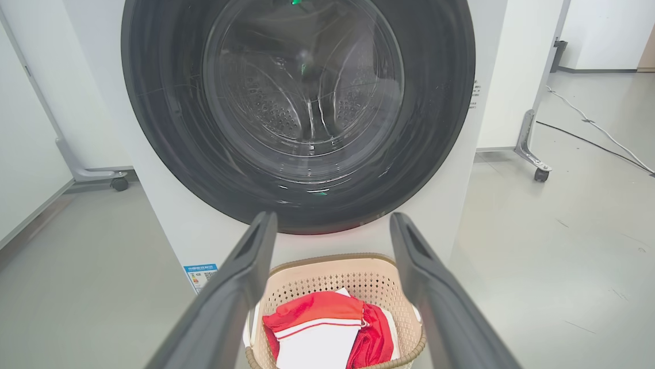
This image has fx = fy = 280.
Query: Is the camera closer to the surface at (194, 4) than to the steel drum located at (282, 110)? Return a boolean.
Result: true
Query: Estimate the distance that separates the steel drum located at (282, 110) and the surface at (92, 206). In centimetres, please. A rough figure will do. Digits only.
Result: 100
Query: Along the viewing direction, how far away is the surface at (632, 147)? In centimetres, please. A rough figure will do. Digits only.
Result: 126
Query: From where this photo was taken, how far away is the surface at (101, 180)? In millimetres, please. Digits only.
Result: 1180
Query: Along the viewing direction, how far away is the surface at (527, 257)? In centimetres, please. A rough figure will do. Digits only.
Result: 71
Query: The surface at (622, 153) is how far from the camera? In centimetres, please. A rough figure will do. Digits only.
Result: 120
